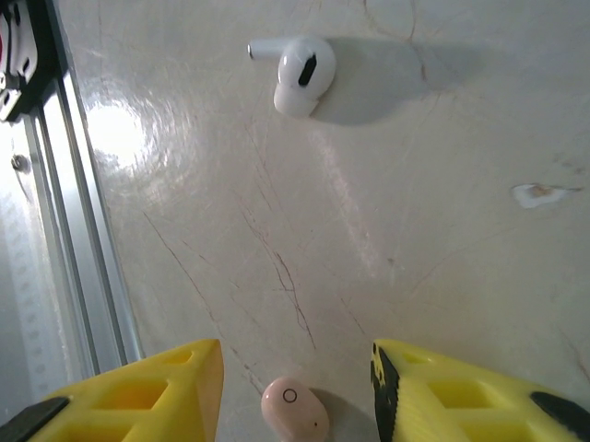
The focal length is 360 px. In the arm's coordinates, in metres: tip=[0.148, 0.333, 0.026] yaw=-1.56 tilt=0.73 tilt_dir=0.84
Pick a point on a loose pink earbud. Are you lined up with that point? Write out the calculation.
Loose pink earbud: at (295, 409)
Where the gripper would land if lowered vertically: (328, 340)
Offset right in the picture ≈ -0.008 m
Offset up in the picture ≈ -0.021 m
Picture right, in the arm's axes = (cos(yaw), sin(yaw)) = (cos(-1.56), sin(-1.56)) = (0.011, -1.000)
Picture up, in the arm's axes = (-sin(yaw), cos(yaw)) = (1.000, 0.011)
Move = offset right × picture right + offset up × picture up = -0.008 × (0.011, -1.000) + (-0.021) × (1.000, 0.011) = (-0.021, 0.008) m
New position = tip + move = (0.148, 0.333) + (-0.021, 0.008) = (0.127, 0.341) m
Length of the move = √((-0.021)² + 0.008²) = 0.022 m
Lined up (within 0.02 m)? 0.022 ≥ 0.02, so no
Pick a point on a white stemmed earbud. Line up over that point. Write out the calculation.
White stemmed earbud: at (296, 70)
Where the gripper would land if lowered vertically: (328, 340)
Offset right in the picture ≈ 0.000 m
Offset up in the picture ≈ 0.075 m
Picture right, in the arm's axes = (cos(yaw), sin(yaw)) = (cos(-1.56), sin(-1.56)) = (0.011, -1.000)
Picture up, in the arm's axes = (-sin(yaw), cos(yaw)) = (1.000, 0.011)
Move = offset right × picture right + offset up × picture up = 0.000 × (0.011, -1.000) + 0.075 × (1.000, 0.011) = (0.075, 0.001) m
New position = tip + move = (0.148, 0.333) + (0.075, 0.001) = (0.223, 0.334) m
Length of the move = √(0.075² + 0.001²) = 0.075 m
Lined up already (within 0.02 m)? 0.075 ≥ 0.02, so no
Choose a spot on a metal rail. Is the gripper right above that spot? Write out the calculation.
Metal rail: at (65, 231)
Where the gripper would land if lowered vertically: (328, 340)
Offset right in the picture ≈ -0.173 m
Offset up in the picture ≈ 0.032 m
Picture right, in the arm's axes = (cos(yaw), sin(yaw)) = (cos(-1.56), sin(-1.56)) = (0.011, -1.000)
Picture up, in the arm's axes = (-sin(yaw), cos(yaw)) = (1.000, 0.011)
Move = offset right × picture right + offset up × picture up = -0.173 × (0.011, -1.000) + 0.032 × (1.000, 0.011) = (0.030, 0.173) m
New position = tip + move = (0.148, 0.333) + (0.030, 0.173) = (0.178, 0.506) m
Length of the move = √(0.030² + 0.173²) = 0.176 m
Lined up (within 0.02 m)? 0.176 ≥ 0.02, so no
